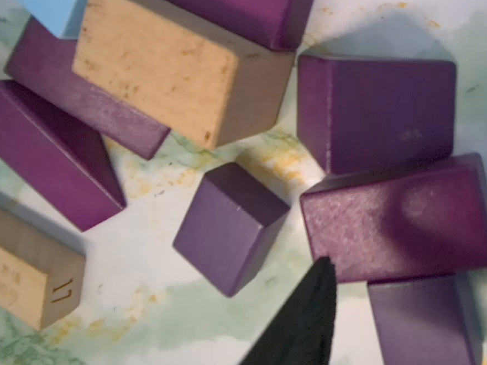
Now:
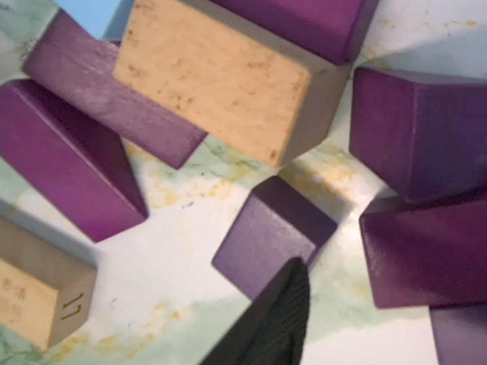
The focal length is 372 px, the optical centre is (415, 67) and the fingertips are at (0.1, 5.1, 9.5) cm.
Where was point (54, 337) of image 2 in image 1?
[46, 318]
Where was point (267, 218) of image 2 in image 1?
[221, 202]
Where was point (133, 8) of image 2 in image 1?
[86, 7]
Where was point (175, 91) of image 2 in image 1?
[123, 81]
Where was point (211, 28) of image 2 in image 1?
[150, 21]
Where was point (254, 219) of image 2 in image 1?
[209, 203]
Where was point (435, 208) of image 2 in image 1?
[367, 185]
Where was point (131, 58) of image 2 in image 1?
[86, 53]
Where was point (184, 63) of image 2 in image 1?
[130, 54]
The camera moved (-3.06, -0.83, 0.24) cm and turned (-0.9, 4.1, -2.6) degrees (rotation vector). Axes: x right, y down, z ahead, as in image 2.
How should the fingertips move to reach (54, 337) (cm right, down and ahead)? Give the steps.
Same point in image 1: (46, 318)
Lens distortion: small
With the camera's turn undone = (46, 318) rotated by (0.9, -4.1, 2.6) degrees = (-19, 310)
Parallax in x = -19 - 54 = -73 px
Pixels from centre = -19 - 415 = -434 px
Depth = (focal length * move right - pixels from centre * move ahead) / parallax = (372 * (-3.06) - (-434) * 0.24) / (-73) = (-1138.32 - (-104.16)) / (-73) = -1034.16 / (-73) = 14.2 cm
Right of the camera: about -13.9 cm
Down from the camera: about 9.7 cm
Offset = (right, down, depth) - fingertips = (-13.9, 9.7, 14.2) - (0.1, 5.1, 9.5) = (-14.0, 4.6, 4.7) cm
Is that point where the fingertips would close? no
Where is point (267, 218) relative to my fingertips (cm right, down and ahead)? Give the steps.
Same point in image 1: (221, 202)
Lens distortion: small
With the camera's turn undone = (221, 202) rotated by (0.9, -4.1, 2.6) degrees = (181, 191)
Parallax in x = 181 - 267 = -86 px
Pixels from centre = 181 - 415 = -234 px
Depth = (focal length * move right - pixels from centre * move ahead) / parallax = (372 * (-3.06) - (-234) * 0.24) / (-86) = (-1138.32 - (-56.16)) / (-86) = -1082.16 / (-86) = 12.6 cm
Right of the camera: about -5.0 cm
Down from the camera: about 4.8 cm
Offset = (right, down, depth) - fingertips = (-5.0, 4.8, 12.6) - (0.1, 5.1, 9.5) = (-5.1, -0.3, 3.1) cm
Is that point where the fingertips would close? no
